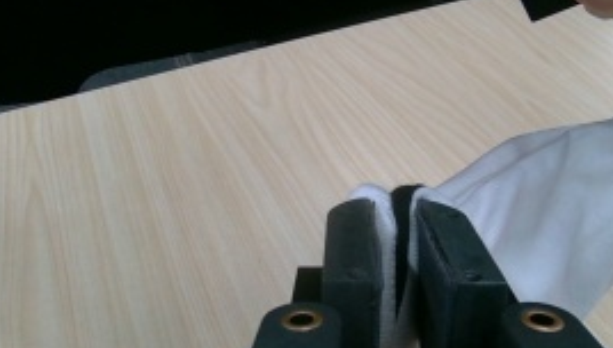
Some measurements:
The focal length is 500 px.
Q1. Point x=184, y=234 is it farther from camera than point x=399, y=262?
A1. yes

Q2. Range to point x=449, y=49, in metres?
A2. 0.443

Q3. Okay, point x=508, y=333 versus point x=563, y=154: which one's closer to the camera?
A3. point x=508, y=333

